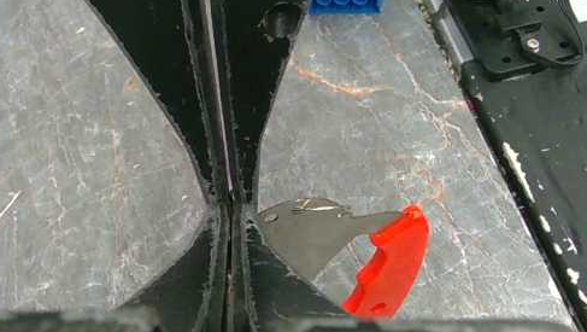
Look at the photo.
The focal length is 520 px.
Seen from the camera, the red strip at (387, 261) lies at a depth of 20 centimetres.
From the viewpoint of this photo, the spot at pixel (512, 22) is 40 centimetres away.
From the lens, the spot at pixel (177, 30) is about 10 centimetres away.
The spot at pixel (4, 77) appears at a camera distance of 52 centimetres.
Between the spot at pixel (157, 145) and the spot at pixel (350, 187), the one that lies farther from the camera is the spot at pixel (157, 145).
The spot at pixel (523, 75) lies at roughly 39 centimetres from the camera.
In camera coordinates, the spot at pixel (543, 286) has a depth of 31 centimetres.
